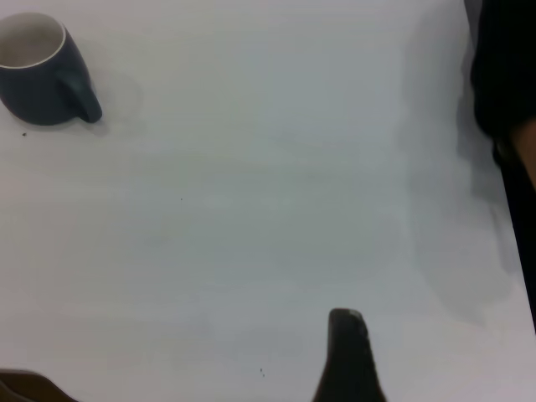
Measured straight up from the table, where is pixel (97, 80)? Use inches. Its height is 0.0 inches.
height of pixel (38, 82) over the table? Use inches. It's 2.9 inches up.
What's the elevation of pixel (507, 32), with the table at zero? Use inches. Its height is 4.4 inches.
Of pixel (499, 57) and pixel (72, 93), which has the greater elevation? It's pixel (499, 57).
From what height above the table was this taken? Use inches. It's 18.5 inches up.
